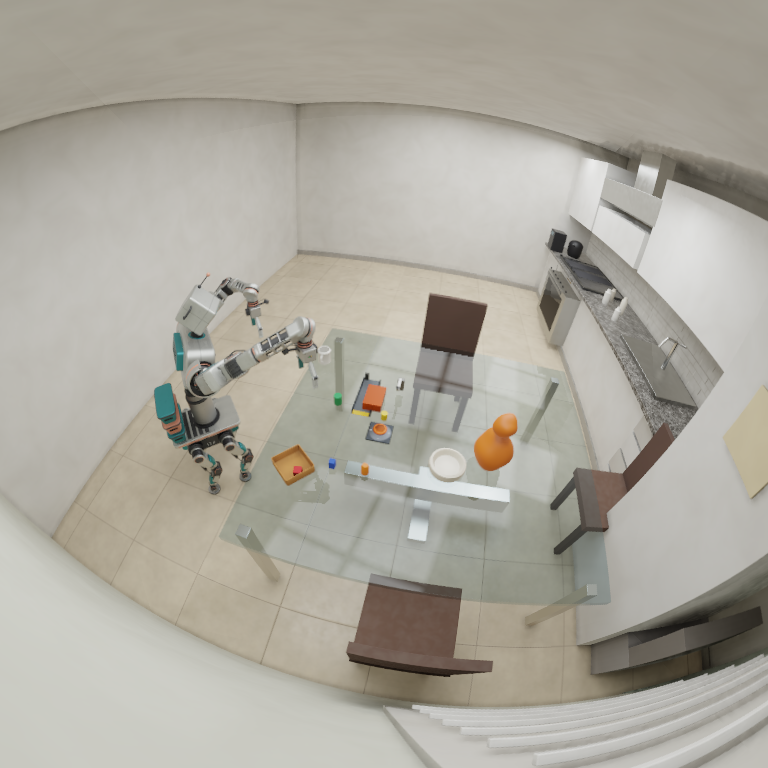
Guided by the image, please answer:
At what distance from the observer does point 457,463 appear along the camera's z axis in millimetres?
1663

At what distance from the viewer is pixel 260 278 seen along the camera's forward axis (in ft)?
15.298

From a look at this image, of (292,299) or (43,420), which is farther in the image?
(292,299)

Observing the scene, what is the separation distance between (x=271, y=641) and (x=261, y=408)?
1.934m

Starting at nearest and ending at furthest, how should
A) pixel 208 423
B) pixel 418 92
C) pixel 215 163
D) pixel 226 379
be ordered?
pixel 226 379 < pixel 208 423 < pixel 418 92 < pixel 215 163

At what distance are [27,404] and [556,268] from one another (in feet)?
19.834

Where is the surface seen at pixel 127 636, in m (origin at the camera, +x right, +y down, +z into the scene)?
(-0.532, 0.523, 0.427)

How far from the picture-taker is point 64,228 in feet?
4.824

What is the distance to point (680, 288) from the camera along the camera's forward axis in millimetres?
1802

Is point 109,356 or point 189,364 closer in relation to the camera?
point 189,364

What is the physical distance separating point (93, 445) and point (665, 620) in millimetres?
4181

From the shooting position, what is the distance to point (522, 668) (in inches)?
56.43

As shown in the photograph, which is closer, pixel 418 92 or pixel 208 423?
pixel 208 423

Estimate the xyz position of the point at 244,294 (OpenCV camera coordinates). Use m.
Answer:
(-0.756, -0.485, 1.710)

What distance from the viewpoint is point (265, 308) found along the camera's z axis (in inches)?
165.77

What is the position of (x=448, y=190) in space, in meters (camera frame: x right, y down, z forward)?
(0.981, -2.943, 4.579)

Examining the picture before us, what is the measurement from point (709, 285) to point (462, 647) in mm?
2785

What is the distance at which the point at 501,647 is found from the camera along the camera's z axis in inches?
61.11

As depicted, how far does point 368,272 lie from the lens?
522.7 centimetres

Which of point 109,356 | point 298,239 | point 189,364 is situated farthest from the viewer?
point 298,239

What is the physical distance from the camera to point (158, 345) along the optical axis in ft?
9.391

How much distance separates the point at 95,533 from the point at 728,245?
4826 mm

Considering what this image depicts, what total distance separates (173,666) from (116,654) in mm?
200
